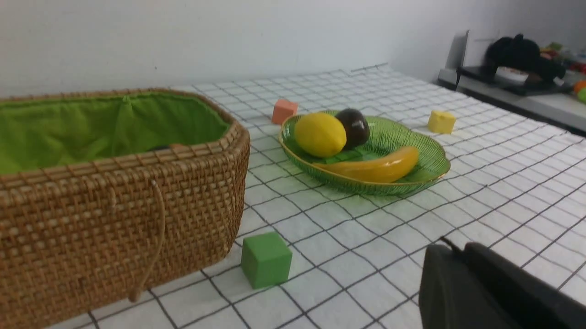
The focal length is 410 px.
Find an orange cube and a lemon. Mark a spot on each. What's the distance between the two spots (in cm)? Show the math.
Orange cube: pixel (285, 108), depth: about 73.6 cm
Lemon: pixel (320, 133), depth: about 60.1 cm
Offset across the image: about 7.8 cm
Depth offset = 73.6 - 60.1 = 13.5 cm
Straight-line distance = sqrt(offset across the image^2 + depth offset^2) = sqrt(7.8^2 + 13.5^2) = 15.6 cm
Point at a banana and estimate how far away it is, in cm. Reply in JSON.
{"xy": [385, 169], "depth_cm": 56.7}
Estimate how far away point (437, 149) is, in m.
0.638
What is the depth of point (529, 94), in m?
1.257
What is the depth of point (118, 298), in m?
0.349
